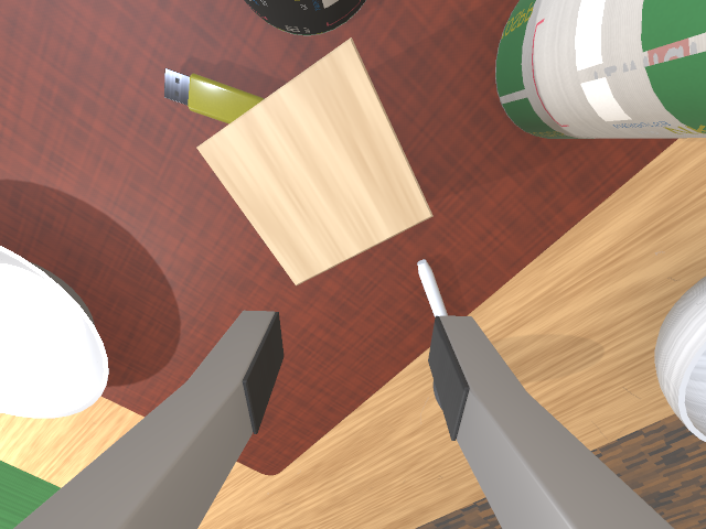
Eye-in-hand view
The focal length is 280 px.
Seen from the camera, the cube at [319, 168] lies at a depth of 91 mm.
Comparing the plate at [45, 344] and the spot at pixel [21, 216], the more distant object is the plate at [45, 344].
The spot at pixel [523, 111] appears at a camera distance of 116 mm.
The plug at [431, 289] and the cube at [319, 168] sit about 103 mm from each other.
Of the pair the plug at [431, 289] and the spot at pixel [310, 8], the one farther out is the plug at [431, 289].
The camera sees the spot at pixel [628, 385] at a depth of 198 mm.
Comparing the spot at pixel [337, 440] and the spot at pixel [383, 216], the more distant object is the spot at pixel [337, 440].
